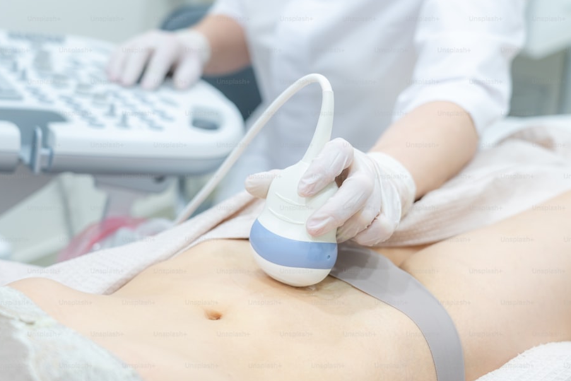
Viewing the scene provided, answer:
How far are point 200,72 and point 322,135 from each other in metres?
0.66

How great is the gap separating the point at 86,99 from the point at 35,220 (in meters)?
1.14

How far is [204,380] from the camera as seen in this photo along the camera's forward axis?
1.55ft

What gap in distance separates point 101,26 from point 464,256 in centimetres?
166

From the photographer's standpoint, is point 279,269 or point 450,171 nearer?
point 279,269

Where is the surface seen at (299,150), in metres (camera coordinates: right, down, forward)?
(0.03, -0.09, 1.25)

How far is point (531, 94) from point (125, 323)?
2337 millimetres

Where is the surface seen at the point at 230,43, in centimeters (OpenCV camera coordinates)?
(-13, -35, 136)

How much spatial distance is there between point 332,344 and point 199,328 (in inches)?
5.3

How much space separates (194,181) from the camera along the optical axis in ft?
7.68

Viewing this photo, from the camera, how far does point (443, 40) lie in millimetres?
916

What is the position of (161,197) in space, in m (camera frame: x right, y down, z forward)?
(-0.52, 0.03, 2.38)

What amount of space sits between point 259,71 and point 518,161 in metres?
0.62

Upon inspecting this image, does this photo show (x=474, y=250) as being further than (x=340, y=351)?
Yes

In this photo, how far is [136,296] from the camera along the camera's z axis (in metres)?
0.59

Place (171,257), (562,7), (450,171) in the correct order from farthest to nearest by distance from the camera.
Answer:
(562,7) > (450,171) > (171,257)

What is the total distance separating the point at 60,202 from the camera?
199 centimetres

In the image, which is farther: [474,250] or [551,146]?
[551,146]

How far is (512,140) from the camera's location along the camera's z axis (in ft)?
3.41

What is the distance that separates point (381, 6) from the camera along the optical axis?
1.09m

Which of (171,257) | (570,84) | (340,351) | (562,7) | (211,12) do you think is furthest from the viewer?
(570,84)

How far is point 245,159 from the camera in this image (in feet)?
4.34

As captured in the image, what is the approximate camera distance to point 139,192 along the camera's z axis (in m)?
1.04
